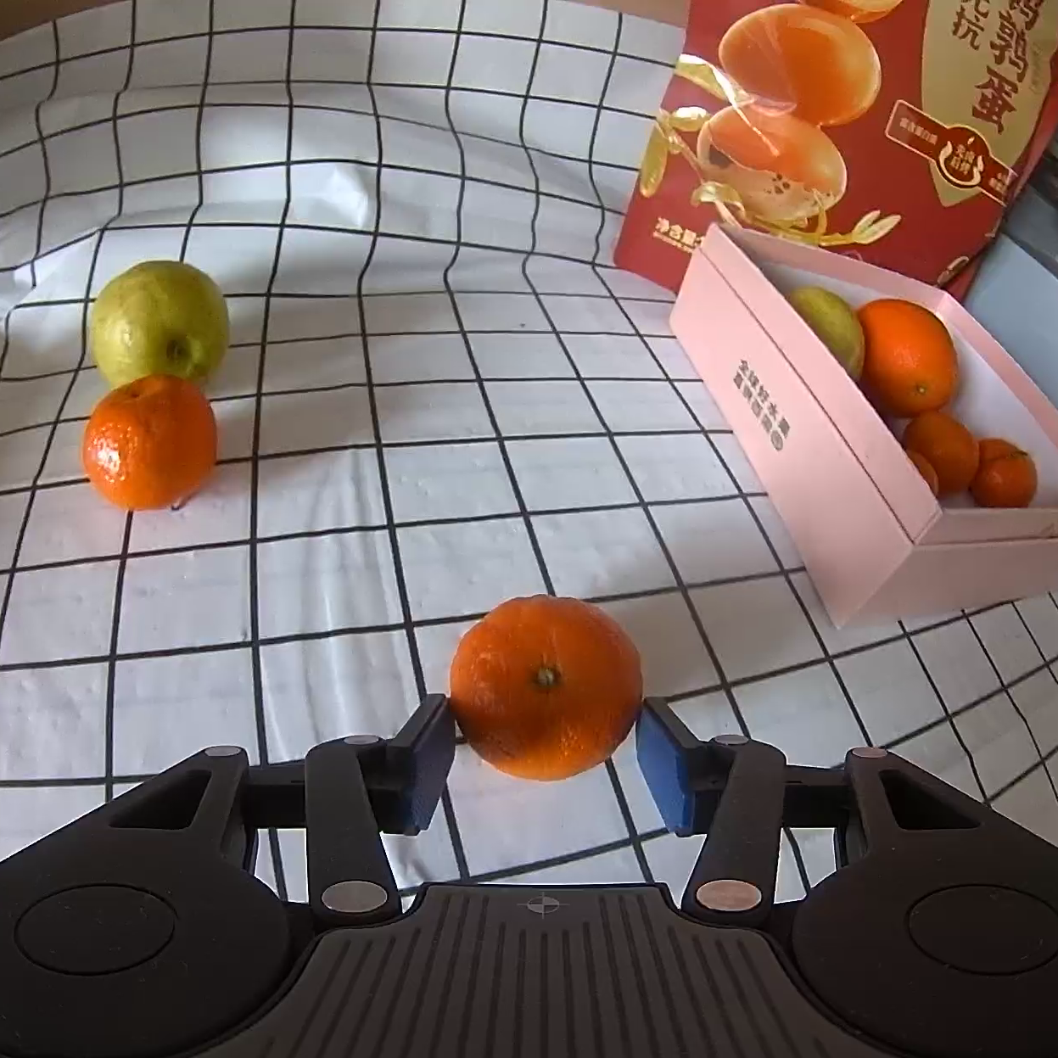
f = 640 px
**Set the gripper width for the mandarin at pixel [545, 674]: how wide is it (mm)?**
42mm

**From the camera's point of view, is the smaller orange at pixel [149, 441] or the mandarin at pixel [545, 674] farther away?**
the smaller orange

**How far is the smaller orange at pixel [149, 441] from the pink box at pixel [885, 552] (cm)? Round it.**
24cm

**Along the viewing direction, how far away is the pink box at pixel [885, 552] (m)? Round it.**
0.19m

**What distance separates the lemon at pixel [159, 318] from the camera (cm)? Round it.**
19cm

